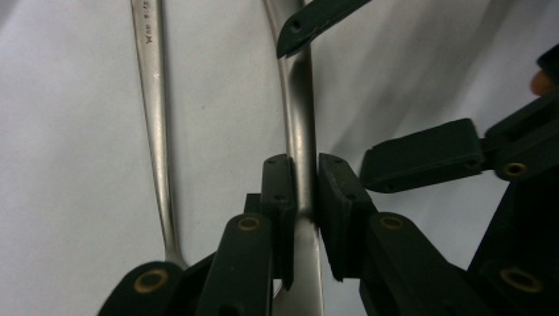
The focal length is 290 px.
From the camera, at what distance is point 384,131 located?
134 millimetres

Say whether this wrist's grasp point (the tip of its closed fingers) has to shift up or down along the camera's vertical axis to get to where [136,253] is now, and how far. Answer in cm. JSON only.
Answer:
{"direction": "down", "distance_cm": 3.3}

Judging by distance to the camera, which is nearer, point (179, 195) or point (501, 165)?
point (501, 165)

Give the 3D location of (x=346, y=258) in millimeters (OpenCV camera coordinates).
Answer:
(16, 24, 68)

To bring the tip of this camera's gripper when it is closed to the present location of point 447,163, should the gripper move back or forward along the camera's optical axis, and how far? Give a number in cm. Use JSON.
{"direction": "back", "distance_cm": 2.0}

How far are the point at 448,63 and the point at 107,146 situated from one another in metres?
0.163

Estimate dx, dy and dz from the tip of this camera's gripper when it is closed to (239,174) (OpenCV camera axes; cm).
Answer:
(-2.7, 0.0, 1.3)

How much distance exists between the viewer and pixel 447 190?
0.445 feet

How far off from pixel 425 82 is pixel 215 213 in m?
0.116

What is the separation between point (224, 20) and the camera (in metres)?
0.129

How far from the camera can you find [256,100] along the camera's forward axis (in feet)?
0.422

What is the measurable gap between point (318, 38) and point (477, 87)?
8.3 centimetres

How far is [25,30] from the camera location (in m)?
0.120

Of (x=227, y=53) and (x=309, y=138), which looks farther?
(x=227, y=53)

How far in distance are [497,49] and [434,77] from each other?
3.8cm

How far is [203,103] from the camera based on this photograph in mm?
126

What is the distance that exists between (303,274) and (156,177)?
0.075m

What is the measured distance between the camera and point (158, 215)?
12.2 centimetres

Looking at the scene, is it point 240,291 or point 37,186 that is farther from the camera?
point 37,186

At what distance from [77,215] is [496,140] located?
159mm

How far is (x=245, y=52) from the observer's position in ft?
0.424

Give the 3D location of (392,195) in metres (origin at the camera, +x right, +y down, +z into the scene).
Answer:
(0.052, 0.017, 0.133)

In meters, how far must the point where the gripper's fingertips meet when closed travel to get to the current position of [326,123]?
0.032

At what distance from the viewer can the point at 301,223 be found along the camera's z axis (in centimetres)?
8.7

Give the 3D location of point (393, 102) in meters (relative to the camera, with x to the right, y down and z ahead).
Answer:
(0.054, -0.027, 0.135)

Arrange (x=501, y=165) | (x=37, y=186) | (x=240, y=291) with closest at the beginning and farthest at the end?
(x=240, y=291) < (x=501, y=165) < (x=37, y=186)

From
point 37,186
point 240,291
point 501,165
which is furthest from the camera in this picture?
point 37,186
